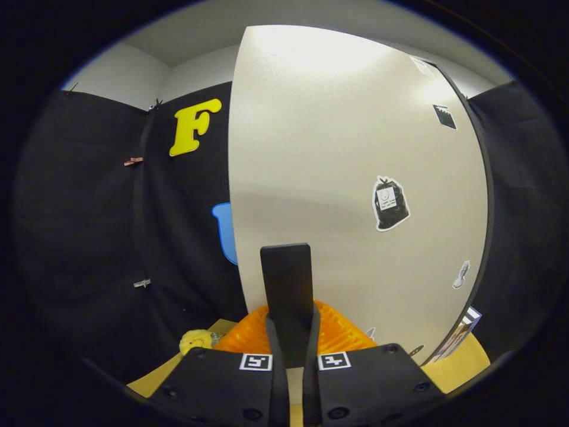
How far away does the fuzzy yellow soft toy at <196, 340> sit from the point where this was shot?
~0.455 meters
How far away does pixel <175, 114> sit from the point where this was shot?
~0.748 meters
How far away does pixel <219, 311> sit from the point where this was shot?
~0.738 meters
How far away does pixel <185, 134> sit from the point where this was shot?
~0.740 meters
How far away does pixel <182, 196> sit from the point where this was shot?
~0.747 meters
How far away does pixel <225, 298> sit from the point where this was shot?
~0.728 meters
